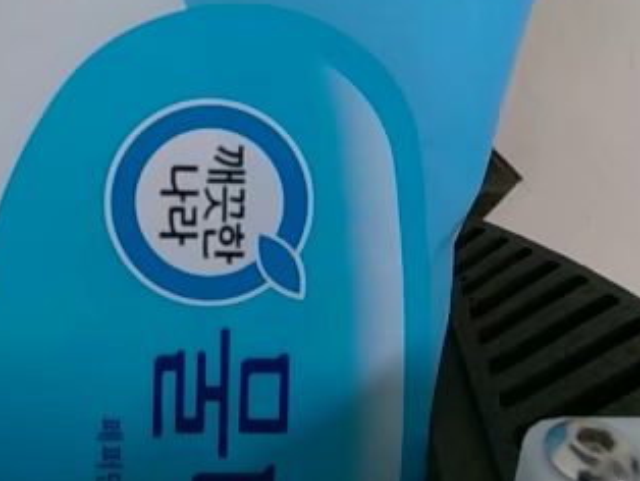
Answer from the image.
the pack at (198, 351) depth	82 millimetres.
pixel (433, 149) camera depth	83 millimetres.
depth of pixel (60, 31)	75 millimetres.
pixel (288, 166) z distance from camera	80 millimetres.
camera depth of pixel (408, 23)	79 millimetres.
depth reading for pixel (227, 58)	78 millimetres.
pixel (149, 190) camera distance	79 millimetres.
